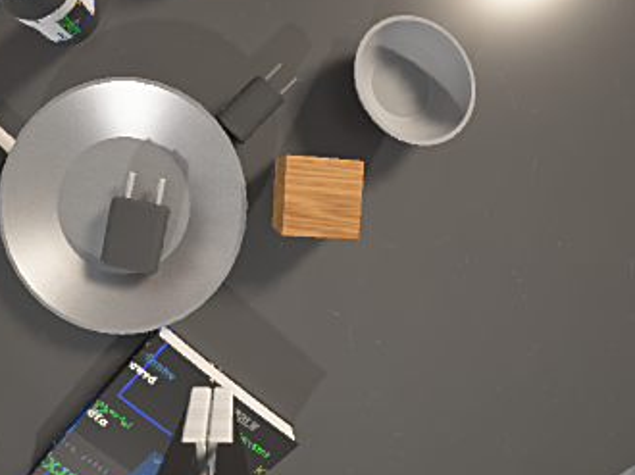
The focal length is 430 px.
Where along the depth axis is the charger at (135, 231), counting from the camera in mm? 234
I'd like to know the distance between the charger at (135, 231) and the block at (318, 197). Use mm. 108
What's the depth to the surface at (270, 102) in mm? 241
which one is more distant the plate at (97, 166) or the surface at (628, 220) surface at (628, 220)
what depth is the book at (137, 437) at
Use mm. 249
